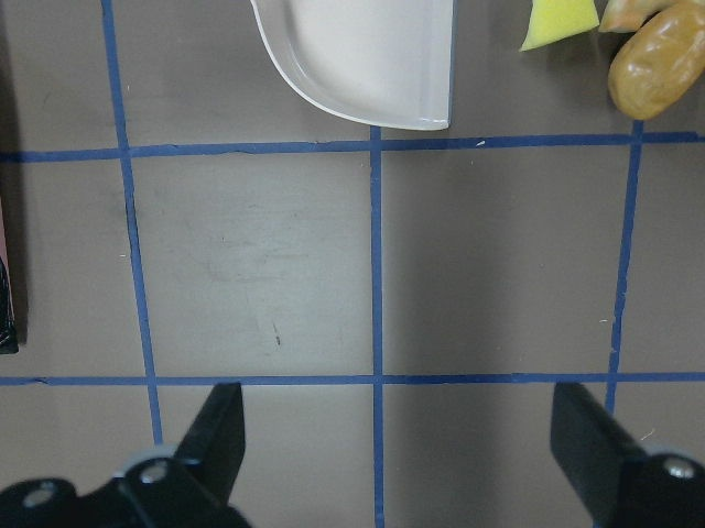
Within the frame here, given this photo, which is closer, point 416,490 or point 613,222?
point 613,222

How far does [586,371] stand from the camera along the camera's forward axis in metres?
0.524

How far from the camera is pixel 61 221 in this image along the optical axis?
506 mm

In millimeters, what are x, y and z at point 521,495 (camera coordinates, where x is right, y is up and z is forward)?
(174, -255, 561)

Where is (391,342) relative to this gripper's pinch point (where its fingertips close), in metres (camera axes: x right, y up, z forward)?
(0.019, -0.043, 0.365)

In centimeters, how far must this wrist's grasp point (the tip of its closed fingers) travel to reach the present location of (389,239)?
34.6

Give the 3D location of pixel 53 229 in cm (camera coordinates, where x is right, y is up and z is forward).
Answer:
(-30.5, 3.3, 50.8)

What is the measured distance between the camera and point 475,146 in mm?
476

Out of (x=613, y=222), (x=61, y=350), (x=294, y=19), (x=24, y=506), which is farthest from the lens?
(x=61, y=350)

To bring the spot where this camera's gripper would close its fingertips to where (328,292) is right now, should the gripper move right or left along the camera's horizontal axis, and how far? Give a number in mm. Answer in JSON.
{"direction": "left", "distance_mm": 44}

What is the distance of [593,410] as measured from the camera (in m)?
0.123

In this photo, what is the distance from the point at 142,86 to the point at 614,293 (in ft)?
1.604

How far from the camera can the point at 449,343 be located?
0.522m

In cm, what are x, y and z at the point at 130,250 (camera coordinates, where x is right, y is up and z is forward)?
(-22.9, 1.2, 51.1)

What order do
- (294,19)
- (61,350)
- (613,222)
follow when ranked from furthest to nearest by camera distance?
(61,350) → (613,222) → (294,19)

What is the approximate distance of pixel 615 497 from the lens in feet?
0.313

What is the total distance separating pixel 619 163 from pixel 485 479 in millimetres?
353

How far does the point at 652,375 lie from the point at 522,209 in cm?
22.2

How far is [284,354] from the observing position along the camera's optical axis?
53.2 centimetres

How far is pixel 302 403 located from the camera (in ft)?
1.783

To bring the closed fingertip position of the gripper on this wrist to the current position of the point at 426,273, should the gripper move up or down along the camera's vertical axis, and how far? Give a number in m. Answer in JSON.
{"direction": "up", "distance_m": 0.028}

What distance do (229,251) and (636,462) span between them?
446 mm

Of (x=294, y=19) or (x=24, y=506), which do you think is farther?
(x=294, y=19)

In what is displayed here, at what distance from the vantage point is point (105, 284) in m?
0.520

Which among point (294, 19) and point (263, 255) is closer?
point (294, 19)

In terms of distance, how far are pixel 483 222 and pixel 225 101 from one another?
26.6cm

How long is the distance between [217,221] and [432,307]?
0.745 ft
